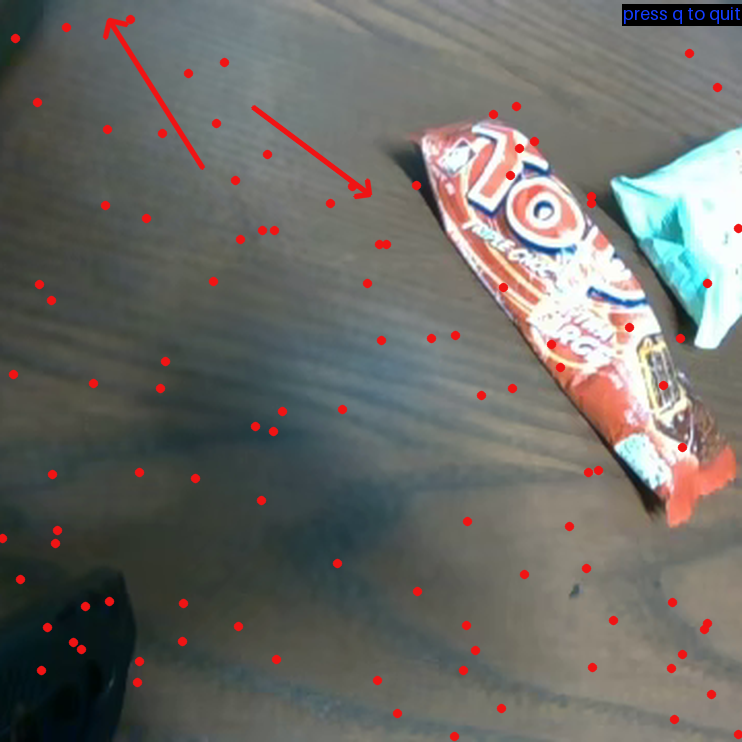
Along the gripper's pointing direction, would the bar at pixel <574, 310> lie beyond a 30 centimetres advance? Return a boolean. False
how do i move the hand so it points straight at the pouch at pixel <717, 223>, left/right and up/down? Right by 11.5 centimetres, up by 0.5 centimetres.
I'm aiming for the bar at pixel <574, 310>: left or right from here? Right.
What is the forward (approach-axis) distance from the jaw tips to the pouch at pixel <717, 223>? 20.7 centimetres.
